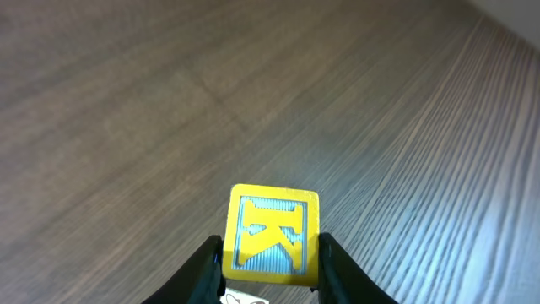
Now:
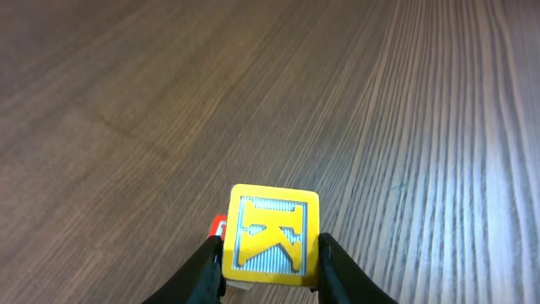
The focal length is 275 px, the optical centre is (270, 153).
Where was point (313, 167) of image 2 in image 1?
[352, 174]
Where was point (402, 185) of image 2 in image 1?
[415, 209]
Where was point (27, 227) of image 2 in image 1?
[141, 150]
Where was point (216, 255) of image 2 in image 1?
on the gripper
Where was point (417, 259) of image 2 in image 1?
[408, 266]
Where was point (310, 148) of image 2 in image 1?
[353, 158]
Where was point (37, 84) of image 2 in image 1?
[158, 39]
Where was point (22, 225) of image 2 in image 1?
[138, 148]
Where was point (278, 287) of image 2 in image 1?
hidden
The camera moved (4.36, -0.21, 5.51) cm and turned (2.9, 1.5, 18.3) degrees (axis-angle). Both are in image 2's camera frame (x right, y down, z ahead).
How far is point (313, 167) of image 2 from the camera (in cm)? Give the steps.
Same point in image 1: (352, 174)
Lens distortion: small
With the camera's turn undone = (352, 174) rotated by (-2.9, -1.5, -18.3) degrees = (349, 162)
Shift in x = 349 - 313 = 36 px
Pixels from centre = 349 - 270 = 79 px
Depth = (focal length * move right - pixels from centre * move ahead) / shift = (275 * 4.36 - 79 * 5.51) / 36 = (1199 - 435.29) / 36 = 763.71 / 36 = 21.2 cm
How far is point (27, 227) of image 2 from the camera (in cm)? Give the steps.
Same point in image 1: (141, 150)
Lens distortion: small
With the camera's turn undone = (141, 150) rotated by (-2.9, -1.5, -18.3) degrees = (140, 206)
Shift in x = 140 - 27 = 113 px
Pixels from centre = 140 - 270 = -130 px
Depth = (focal length * move right - pixels from centre * move ahead) / shift = (275 * 4.36 - (-130) * 5.51) / 113 = (1199 - (-716.3)) / 113 = 1915.3 / 113 = 16.9 cm
